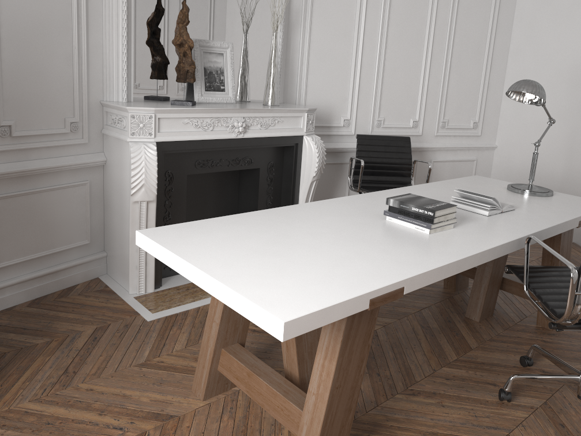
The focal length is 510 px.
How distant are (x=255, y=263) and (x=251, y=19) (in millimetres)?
2482

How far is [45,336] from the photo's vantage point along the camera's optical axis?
2658 mm

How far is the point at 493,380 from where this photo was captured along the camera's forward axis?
2542 millimetres

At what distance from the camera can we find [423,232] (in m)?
2.24

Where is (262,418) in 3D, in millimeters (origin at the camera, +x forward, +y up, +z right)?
(2165, -820, -116)

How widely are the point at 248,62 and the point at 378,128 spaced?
1.43m

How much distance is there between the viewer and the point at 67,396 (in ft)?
7.28

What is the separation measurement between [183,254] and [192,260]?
7 centimetres

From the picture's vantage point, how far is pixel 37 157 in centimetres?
288

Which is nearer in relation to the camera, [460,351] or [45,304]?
[460,351]

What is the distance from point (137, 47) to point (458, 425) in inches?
108

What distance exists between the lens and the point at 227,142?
3.33 meters

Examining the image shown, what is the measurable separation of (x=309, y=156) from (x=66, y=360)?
2.10 metres

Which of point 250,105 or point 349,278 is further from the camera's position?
point 250,105

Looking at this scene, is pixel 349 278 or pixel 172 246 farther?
pixel 172 246

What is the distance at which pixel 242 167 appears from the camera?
3620 millimetres

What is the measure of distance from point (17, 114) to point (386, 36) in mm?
2994

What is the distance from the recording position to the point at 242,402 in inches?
88.9

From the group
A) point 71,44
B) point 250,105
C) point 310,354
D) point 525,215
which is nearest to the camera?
point 310,354

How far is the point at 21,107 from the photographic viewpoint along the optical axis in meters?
2.73

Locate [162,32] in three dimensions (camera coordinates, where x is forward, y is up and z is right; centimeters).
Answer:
(323, 121, -83)

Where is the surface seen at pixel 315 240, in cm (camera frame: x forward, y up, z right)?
(205, -9, 10)

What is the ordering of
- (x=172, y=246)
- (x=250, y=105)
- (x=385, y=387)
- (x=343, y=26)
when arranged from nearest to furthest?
1. (x=172, y=246)
2. (x=385, y=387)
3. (x=250, y=105)
4. (x=343, y=26)
